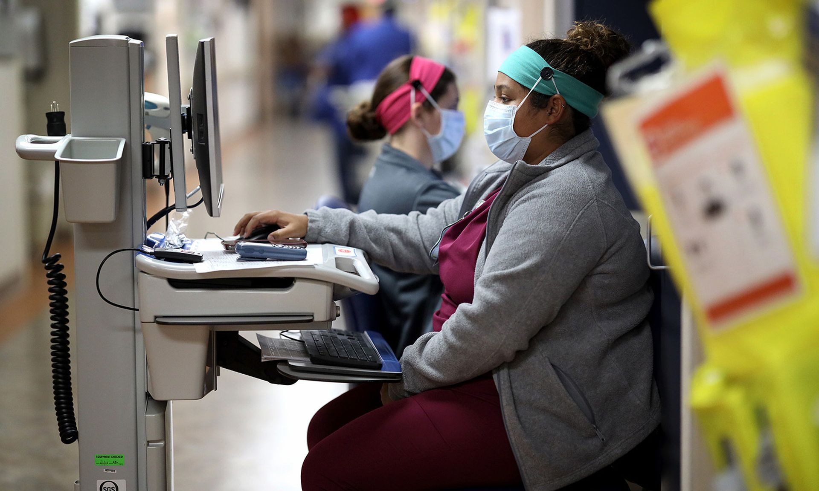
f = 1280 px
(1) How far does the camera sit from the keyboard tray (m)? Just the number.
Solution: 2.21
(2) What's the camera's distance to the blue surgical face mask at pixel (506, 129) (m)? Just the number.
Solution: 2.31
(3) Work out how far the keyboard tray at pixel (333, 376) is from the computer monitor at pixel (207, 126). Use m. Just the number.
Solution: 0.49
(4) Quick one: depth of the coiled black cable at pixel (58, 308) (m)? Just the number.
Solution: 2.39
